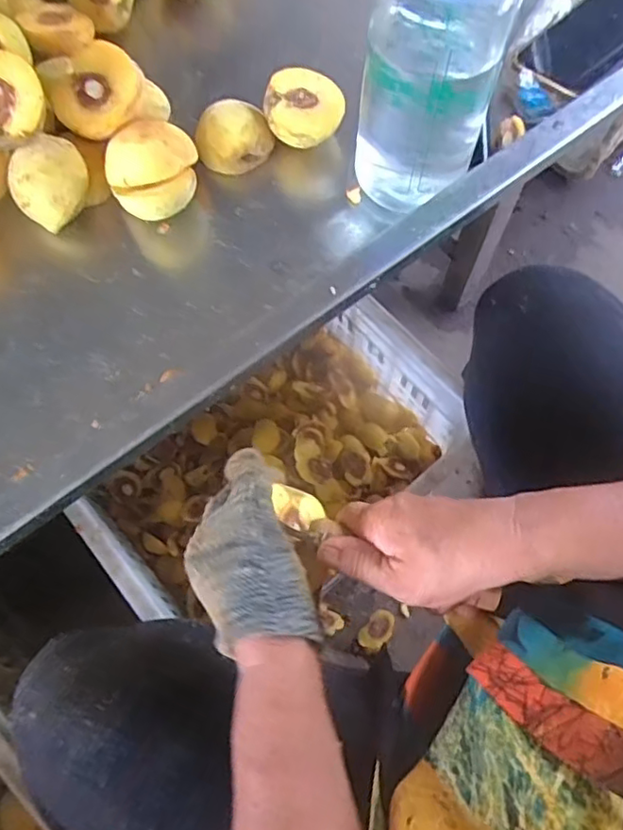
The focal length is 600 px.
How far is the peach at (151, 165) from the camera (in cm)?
48.1
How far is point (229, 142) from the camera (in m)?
0.490
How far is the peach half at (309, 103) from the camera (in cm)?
50.9
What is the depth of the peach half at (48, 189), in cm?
47.9
